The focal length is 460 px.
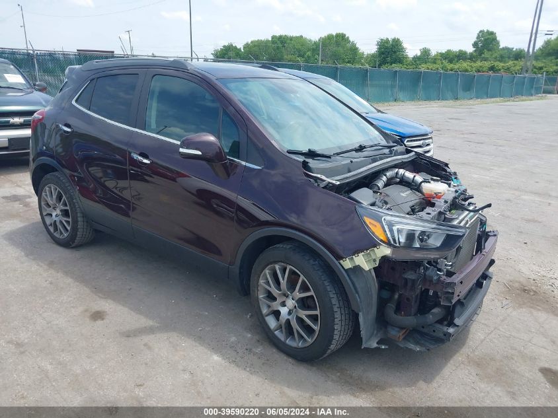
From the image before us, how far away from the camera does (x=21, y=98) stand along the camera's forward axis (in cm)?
825

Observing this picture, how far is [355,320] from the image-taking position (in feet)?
10.1

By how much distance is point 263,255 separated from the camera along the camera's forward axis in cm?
319

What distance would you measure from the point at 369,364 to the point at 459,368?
609 millimetres

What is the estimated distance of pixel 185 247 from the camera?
3.69 metres

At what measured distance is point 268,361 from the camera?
3166mm

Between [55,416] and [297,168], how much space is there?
2054 mm

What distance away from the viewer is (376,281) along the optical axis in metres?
2.89

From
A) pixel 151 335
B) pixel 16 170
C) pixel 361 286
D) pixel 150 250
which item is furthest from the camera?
pixel 16 170

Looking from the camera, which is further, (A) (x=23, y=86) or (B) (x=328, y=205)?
(A) (x=23, y=86)

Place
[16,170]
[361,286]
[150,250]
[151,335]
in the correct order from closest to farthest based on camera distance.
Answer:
[361,286], [151,335], [150,250], [16,170]

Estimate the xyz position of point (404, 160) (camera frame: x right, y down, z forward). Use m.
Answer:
(1.05, -0.41, 3.85)

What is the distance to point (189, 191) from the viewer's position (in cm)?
350

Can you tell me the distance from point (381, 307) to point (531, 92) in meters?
57.3

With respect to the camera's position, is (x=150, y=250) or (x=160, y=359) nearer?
(x=160, y=359)

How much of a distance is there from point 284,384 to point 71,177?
2961mm

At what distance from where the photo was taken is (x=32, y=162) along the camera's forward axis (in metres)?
5.01

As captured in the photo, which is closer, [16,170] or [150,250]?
[150,250]

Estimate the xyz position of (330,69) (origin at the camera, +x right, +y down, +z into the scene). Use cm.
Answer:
(274, -750, 2476)

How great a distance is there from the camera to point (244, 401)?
110 inches

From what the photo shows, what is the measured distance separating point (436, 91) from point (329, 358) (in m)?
34.4

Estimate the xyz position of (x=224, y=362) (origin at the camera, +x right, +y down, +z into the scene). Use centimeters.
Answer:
(-37, 104, 314)

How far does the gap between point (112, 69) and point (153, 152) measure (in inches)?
46.2
